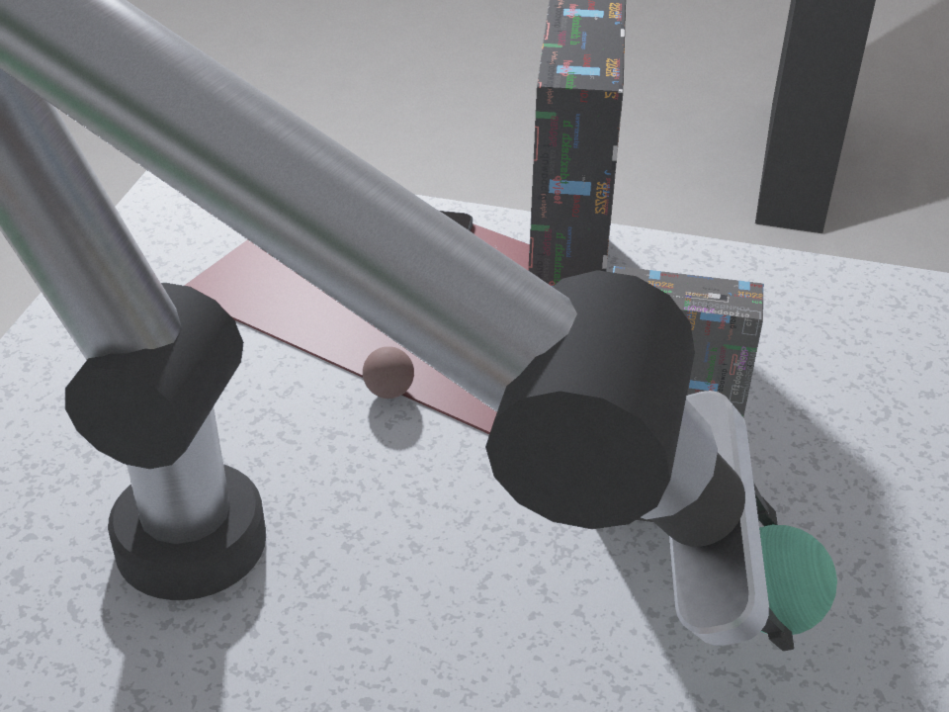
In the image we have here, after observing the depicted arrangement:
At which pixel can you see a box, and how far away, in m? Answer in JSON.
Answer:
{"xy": [576, 137], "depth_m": 0.881}

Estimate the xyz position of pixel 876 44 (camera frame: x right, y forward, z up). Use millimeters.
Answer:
(985, 3050, 762)

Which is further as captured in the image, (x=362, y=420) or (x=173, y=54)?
(x=362, y=420)

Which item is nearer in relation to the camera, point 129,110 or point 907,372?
point 129,110

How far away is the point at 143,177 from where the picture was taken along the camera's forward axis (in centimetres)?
120.2

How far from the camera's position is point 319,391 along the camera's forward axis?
96.7cm

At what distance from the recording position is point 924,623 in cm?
80.0

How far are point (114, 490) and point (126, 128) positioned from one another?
0.404 meters

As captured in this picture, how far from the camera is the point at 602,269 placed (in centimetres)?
95.1

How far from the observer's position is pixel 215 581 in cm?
80.3

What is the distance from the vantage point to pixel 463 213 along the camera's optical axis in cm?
114.0

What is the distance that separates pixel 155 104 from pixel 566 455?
0.763 feet

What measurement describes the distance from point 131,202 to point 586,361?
77.6cm

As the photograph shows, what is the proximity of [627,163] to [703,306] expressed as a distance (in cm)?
191.0

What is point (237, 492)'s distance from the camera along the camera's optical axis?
83.5 centimetres

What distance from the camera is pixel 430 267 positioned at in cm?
52.2

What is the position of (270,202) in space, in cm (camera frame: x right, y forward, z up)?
(-8.7, 53.1, 6.6)

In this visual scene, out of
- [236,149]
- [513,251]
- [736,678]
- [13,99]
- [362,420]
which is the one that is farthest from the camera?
[513,251]
